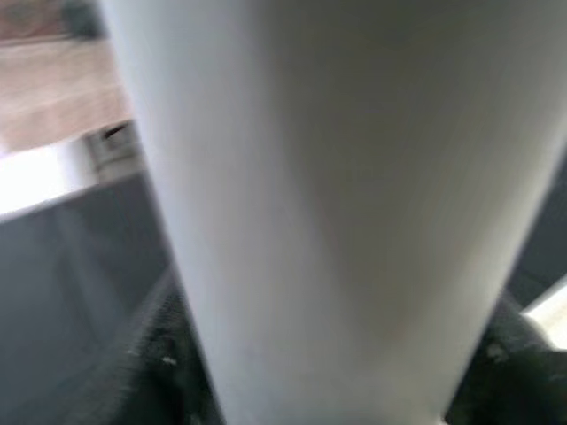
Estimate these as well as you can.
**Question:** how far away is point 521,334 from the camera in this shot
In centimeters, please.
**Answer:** 6 cm

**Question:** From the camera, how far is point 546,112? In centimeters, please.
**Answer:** 4 cm

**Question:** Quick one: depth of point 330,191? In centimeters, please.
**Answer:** 4 cm

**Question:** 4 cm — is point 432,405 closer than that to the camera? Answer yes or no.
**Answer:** No

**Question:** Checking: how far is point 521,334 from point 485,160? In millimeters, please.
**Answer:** 39 mm

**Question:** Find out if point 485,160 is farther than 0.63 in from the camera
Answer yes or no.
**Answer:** Yes

